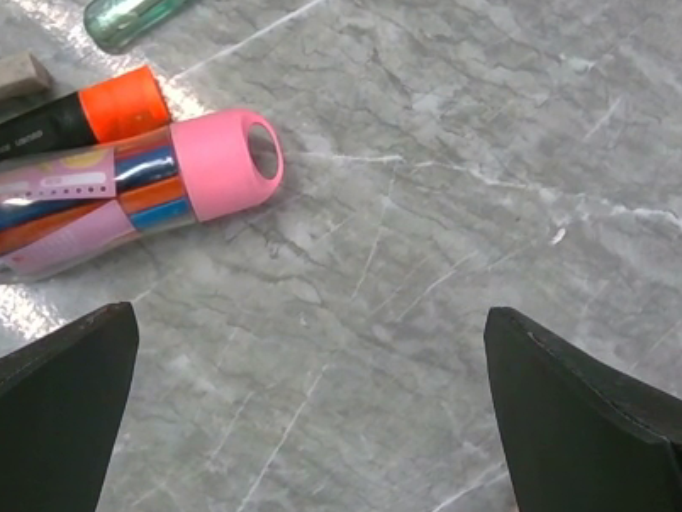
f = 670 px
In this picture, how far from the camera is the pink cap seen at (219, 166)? It's roughly 26.3 centimetres from the lens.
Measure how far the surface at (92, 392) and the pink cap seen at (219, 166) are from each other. They're about 15.3 centimetres apart.
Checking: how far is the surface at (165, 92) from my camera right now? Close to 30.3 centimetres.
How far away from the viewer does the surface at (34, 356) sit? About 10.8 centimetres.
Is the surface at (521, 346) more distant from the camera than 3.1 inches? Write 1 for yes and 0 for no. 1
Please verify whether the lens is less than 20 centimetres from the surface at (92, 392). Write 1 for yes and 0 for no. 1
